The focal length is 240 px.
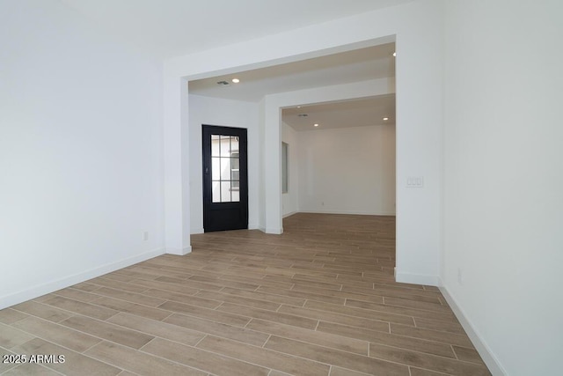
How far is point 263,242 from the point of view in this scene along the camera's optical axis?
4473mm

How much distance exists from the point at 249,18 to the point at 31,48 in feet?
6.96

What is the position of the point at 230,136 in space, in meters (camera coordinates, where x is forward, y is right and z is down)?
(5.54, -1.16, -1.19)

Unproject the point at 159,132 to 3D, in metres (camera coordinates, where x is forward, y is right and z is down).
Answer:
(3.69, -1.86, -0.84)

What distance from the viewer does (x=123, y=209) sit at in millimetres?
3168

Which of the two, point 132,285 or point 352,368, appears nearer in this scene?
point 352,368

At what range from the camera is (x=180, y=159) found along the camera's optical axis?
3668 mm

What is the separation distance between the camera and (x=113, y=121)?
3.03 meters

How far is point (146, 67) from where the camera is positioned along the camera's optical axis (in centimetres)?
348

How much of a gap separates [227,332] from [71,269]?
2.08 meters

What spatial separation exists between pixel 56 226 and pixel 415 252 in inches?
147

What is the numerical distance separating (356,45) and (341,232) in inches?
147

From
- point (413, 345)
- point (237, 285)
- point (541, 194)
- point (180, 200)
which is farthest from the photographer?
point (180, 200)

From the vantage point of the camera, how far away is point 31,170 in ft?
7.45

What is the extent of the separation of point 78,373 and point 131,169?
2.44 meters

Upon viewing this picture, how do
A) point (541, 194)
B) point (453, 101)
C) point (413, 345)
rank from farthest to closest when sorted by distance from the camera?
1. point (453, 101)
2. point (413, 345)
3. point (541, 194)

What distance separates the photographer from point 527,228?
3.58 feet

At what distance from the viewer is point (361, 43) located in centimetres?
270

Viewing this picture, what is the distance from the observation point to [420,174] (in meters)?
2.55

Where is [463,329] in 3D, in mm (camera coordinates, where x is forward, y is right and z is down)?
(1768, 1327, 1035)

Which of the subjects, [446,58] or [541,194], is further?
[446,58]

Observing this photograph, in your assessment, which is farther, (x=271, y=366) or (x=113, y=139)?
(x=113, y=139)

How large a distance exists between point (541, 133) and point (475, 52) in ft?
3.25
